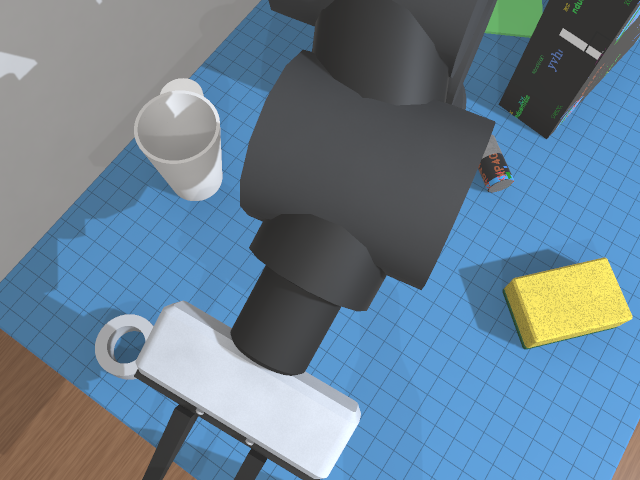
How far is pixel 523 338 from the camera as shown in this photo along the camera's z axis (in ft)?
1.72

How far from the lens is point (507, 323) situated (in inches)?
21.28

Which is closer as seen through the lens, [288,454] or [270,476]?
[288,454]

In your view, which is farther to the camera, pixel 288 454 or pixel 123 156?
pixel 123 156

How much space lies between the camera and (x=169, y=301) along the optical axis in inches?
21.46

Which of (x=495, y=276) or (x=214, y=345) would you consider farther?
(x=495, y=276)

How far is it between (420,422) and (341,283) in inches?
9.47

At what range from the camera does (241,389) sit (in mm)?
349

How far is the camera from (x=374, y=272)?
32.7cm

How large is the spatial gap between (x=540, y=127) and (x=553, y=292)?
18.0cm

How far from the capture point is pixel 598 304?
51.3 centimetres

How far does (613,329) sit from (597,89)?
0.26 metres

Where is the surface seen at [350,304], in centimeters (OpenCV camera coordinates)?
(1.6, 3.5, 32.7)

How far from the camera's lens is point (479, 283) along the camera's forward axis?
21.81 inches

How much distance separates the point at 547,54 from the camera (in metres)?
0.53

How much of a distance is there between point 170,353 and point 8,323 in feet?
0.85

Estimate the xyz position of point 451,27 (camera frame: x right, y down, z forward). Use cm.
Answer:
(6.4, -10.4, 29.9)
